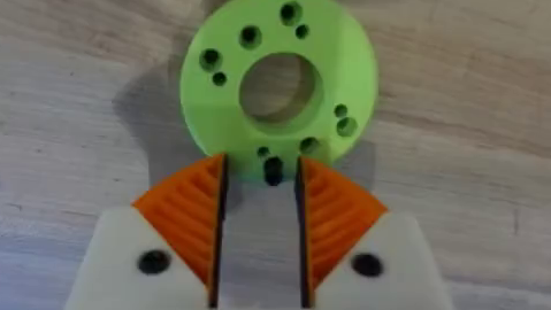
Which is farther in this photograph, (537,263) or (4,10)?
(537,263)

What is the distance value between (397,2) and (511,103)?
0.286ft

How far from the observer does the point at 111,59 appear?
19.0 cm

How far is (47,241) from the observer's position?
0.712 ft

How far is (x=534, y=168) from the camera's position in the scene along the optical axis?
25.0cm

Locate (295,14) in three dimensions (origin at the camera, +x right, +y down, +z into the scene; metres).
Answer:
(0.008, -0.063, 0.188)

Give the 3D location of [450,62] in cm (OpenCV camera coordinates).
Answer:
(8.8, -4.7, 21.8)

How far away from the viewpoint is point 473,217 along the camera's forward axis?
256 millimetres

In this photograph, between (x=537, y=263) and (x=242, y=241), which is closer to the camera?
(x=242, y=241)

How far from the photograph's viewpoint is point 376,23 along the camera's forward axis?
8.04 inches

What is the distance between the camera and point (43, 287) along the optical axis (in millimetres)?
227

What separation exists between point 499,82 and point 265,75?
0.125m

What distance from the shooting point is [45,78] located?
18.8 cm

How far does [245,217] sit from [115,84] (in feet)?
0.318

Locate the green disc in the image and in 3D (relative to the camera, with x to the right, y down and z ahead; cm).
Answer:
[280,78], at (0.2, -3.7, 20.3)

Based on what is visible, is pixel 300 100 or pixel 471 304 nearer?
pixel 300 100

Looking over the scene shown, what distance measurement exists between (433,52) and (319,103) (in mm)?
63

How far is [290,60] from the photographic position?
201 mm
